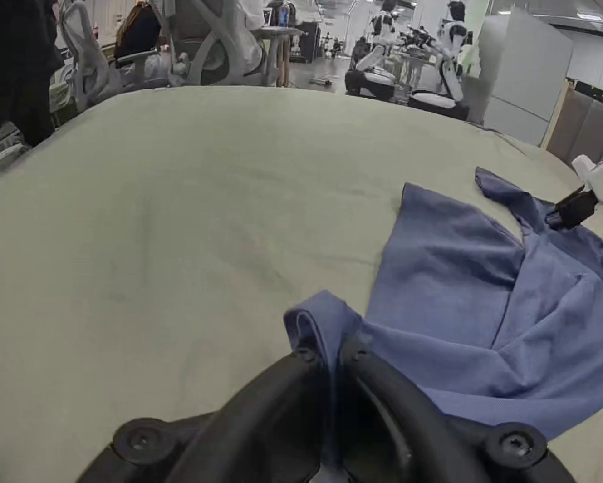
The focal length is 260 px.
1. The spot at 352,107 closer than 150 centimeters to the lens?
yes
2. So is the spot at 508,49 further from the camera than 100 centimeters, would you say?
yes
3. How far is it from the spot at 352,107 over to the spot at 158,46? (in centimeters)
The Euclidean distance from the spot at 352,107 to the spot at 158,46 measures 139.5 centimeters.
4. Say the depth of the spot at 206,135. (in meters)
The distance between the lens and the spot at 206,135 is 0.419 meters.
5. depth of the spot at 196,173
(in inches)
The estimated depth of the spot at 196,173 from the camera is 12.6 inches.
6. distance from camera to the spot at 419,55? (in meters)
The distance between the lens and the spot at 419,55 is 2.605 meters.
